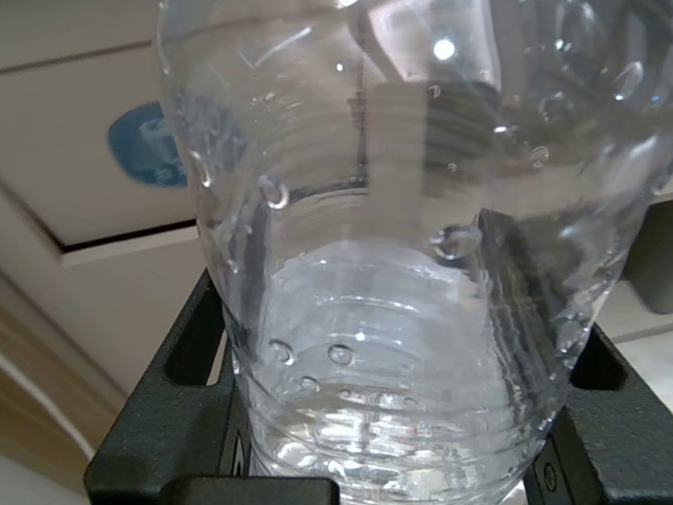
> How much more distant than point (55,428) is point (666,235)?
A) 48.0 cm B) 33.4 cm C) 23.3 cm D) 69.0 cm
C)
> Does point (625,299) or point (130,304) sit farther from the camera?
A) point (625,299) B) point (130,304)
A)
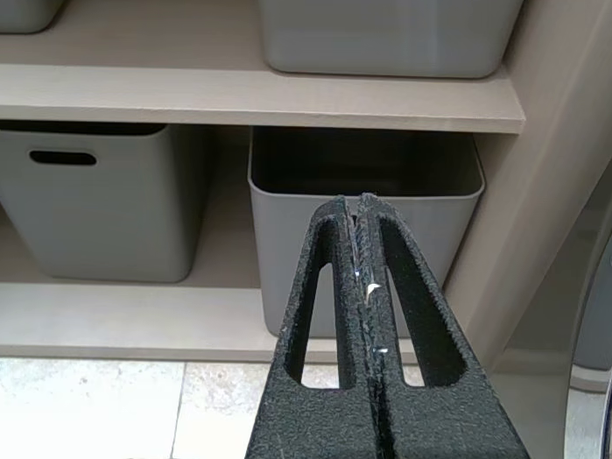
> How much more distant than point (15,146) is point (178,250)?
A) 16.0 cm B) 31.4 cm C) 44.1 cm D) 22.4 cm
A)
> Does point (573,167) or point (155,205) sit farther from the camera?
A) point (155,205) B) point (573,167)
A)
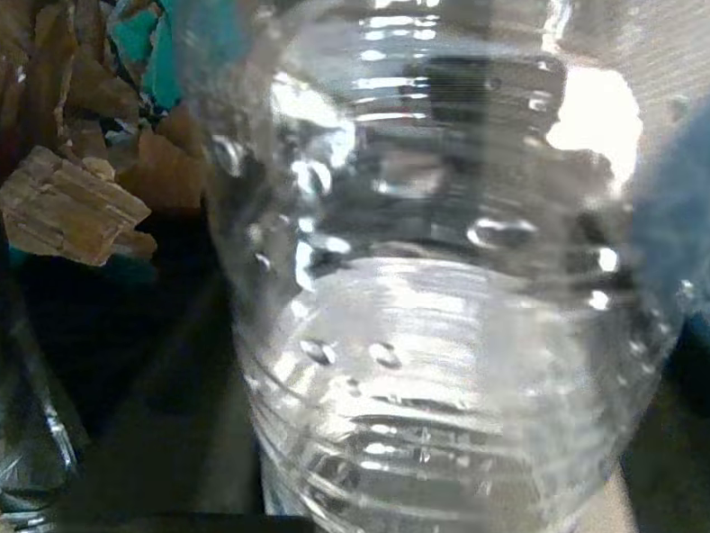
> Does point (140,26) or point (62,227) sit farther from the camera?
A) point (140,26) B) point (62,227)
A)
